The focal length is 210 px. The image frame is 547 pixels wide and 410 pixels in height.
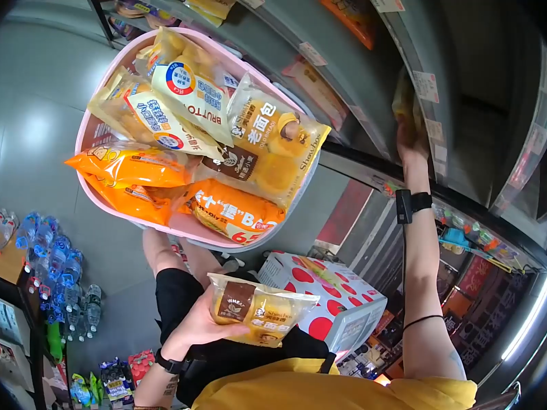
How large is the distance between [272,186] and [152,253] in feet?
1.521

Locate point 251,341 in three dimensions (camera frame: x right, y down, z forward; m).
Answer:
(-0.040, 0.257, 0.334)

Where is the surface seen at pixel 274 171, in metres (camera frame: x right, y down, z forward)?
(0.002, -0.053, 0.331)

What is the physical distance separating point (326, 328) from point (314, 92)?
1.101 metres

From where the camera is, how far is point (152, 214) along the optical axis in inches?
7.61

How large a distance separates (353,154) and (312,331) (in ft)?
3.127

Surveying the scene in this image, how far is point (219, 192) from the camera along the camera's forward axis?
0.324 meters

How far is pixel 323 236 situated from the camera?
2677 millimetres

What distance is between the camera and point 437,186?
1.553 ft

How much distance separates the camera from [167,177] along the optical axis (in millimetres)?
197

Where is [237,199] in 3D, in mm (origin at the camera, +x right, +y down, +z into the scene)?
(-57, -8, 329)

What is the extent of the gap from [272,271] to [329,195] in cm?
90.8

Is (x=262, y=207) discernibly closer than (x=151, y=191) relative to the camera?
No

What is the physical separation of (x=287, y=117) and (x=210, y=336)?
372 mm

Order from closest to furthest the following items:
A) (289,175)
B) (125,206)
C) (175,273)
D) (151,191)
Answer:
1. (125,206)
2. (151,191)
3. (289,175)
4. (175,273)

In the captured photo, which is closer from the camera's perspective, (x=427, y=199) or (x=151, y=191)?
(x=151, y=191)

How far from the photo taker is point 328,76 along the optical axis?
0.316m

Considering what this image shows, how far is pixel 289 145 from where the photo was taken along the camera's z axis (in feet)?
1.036

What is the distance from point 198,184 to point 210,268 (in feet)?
1.757

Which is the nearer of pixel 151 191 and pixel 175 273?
pixel 151 191

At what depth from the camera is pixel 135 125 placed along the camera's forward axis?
227 mm

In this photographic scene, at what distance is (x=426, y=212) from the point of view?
35.8cm

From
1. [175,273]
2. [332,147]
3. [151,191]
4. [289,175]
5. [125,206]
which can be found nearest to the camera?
[125,206]
